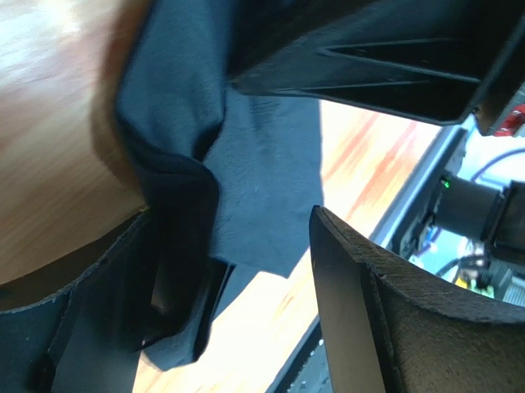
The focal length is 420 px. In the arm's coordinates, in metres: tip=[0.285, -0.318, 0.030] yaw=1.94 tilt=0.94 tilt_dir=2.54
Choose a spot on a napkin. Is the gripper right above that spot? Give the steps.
Napkin: at (185, 179)
Where the gripper would land: (212, 207)
Offset right in the picture ≈ -0.008 m
Offset up in the picture ≈ 0.013 m
Picture right, in the arm's axes = (cos(yaw), sin(yaw)) = (cos(1.94), sin(1.94)) = (-0.361, 0.933)
Picture up, in the arm's axes = (-sin(yaw), cos(yaw)) = (-0.933, -0.361)
Move = offset right × picture right + offset up × picture up = -0.008 × (-0.361, 0.933) + 0.013 × (-0.933, -0.361) = (-0.009, -0.012) m
New position = tip + move = (0.285, -0.318) + (-0.009, -0.012) = (0.276, -0.330) m
Length of the move = √((-0.009)² + (-0.012)²) = 0.015 m
Lined up (within 0.02 m)? 0.015 < 0.02, so yes
